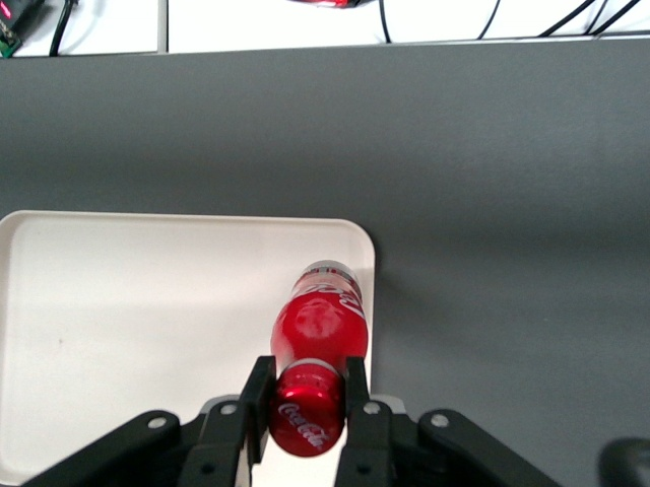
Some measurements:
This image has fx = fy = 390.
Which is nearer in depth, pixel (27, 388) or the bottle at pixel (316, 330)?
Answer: the bottle at pixel (316, 330)
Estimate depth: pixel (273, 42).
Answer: 39.3 centimeters
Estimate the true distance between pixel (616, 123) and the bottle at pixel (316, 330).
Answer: 36.5 centimeters
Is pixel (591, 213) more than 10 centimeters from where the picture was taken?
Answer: yes
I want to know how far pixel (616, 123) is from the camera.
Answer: 35.9 centimeters
